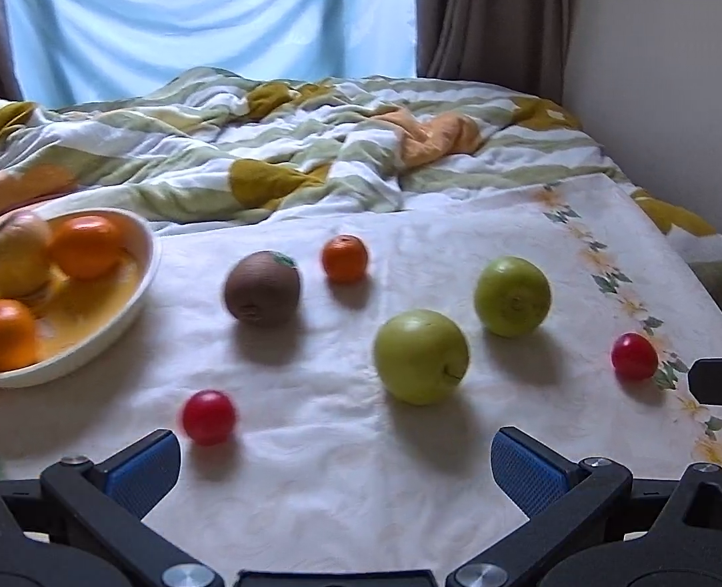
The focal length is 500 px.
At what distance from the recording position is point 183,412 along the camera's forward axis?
0.826 ft

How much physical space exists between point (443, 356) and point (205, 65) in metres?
1.45

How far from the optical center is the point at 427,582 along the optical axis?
60mm

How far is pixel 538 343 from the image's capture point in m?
0.32

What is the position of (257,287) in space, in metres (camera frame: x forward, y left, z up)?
(0.307, 0.065, 0.004)

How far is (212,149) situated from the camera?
83.6 centimetres

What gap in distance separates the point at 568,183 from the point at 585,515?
0.45m

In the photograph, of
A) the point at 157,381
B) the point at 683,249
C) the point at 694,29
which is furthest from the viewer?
the point at 694,29

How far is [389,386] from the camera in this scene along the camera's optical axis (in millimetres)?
267

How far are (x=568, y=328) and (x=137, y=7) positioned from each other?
1507 mm

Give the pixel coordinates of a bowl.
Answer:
[135, 282]

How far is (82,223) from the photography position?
34.1 cm

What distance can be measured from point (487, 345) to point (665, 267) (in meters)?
0.19

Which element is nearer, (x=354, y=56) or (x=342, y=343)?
(x=342, y=343)

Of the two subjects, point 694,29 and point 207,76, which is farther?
point 207,76

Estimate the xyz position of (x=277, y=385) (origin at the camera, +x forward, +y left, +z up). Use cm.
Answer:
(29.0, 5.0, -5.4)

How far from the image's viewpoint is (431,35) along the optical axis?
132.9 centimetres

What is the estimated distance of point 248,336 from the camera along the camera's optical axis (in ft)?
1.05
